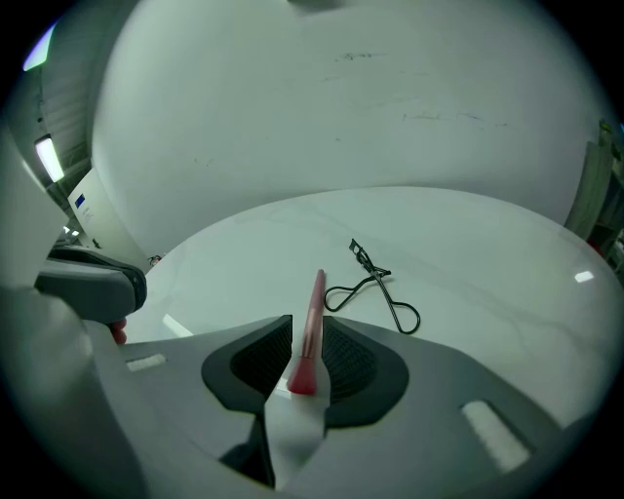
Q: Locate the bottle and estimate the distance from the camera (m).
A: I can't spot any bottle.
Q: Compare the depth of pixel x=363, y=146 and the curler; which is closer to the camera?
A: Looks like the curler.
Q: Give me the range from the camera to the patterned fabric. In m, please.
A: I can't spot any patterned fabric.
